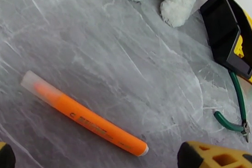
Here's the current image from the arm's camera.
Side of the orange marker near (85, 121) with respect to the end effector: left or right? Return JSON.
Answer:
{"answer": "left"}
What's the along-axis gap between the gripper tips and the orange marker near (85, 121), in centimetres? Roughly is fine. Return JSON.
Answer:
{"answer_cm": 6}
